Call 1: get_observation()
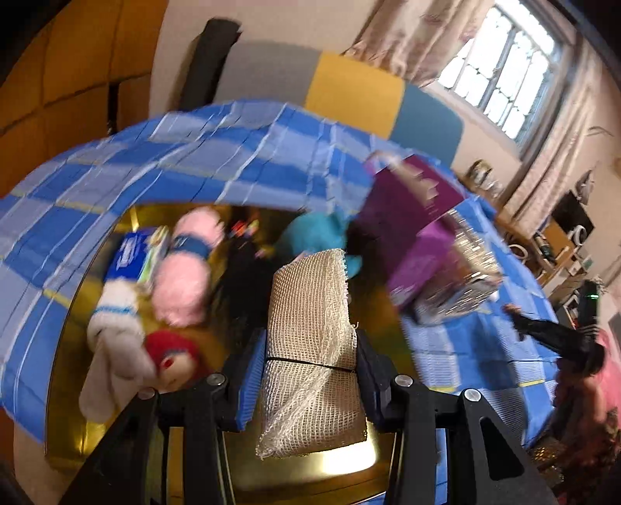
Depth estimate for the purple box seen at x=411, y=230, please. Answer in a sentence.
I'd estimate 0.194 meters.
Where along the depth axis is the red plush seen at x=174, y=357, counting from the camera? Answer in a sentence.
It's roughly 0.143 meters from the lens.
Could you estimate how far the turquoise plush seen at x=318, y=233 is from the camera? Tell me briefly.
Estimated at 0.232 meters.
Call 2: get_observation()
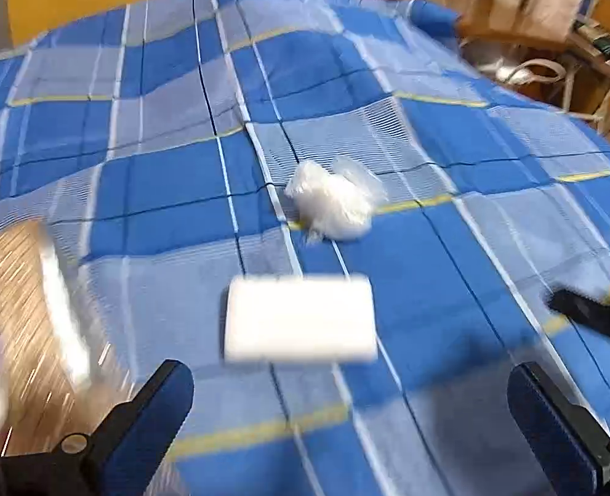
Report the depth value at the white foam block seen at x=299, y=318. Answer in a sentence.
It's roughly 0.242 meters from the lens.
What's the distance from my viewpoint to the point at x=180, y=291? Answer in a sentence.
I'd say 0.271 meters.
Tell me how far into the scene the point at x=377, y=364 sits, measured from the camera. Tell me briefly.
0.247 meters or so.
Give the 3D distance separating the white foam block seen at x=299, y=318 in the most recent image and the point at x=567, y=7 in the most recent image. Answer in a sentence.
My estimate is 1.605 meters.
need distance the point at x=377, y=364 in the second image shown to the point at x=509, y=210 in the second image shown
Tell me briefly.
Straight line: 0.227 meters.
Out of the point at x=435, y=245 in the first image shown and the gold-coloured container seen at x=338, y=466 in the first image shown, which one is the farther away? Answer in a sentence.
That's the point at x=435, y=245 in the first image shown.
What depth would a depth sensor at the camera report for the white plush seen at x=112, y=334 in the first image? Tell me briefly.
About 0.132 meters.
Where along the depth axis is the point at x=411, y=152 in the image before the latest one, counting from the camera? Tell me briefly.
0.814 meters.
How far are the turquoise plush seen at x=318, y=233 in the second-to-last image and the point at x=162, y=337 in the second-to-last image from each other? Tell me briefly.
approx 0.171 meters
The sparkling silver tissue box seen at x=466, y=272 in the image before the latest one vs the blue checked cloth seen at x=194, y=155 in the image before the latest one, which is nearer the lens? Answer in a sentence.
The sparkling silver tissue box sits closer.
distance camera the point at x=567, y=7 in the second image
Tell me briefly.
Somewhere near 0.989 meters.
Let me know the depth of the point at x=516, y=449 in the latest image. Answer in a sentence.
It's roughly 0.203 meters from the lens.
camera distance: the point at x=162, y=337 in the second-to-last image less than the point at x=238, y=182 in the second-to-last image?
yes
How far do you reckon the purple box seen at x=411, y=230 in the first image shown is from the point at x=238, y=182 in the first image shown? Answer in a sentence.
I get 0.304 meters.
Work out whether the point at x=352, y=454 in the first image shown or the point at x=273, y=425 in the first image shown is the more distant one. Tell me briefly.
the point at x=352, y=454 in the first image shown
